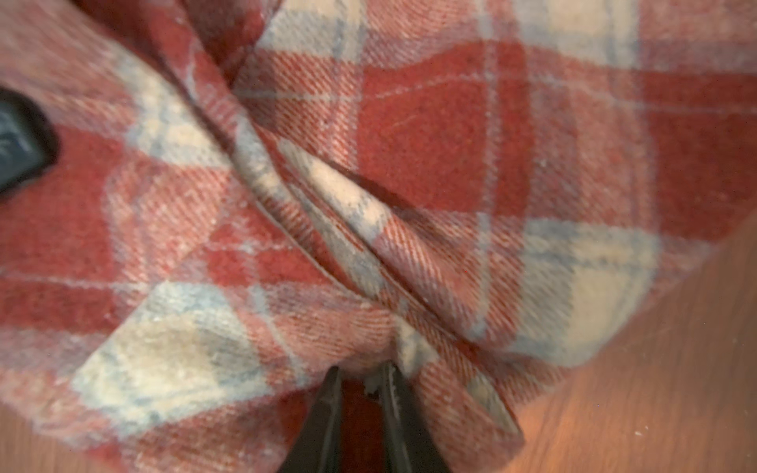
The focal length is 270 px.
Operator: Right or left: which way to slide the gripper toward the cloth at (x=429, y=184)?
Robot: right
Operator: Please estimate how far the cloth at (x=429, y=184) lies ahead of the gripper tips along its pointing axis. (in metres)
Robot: roughly 0.03 metres
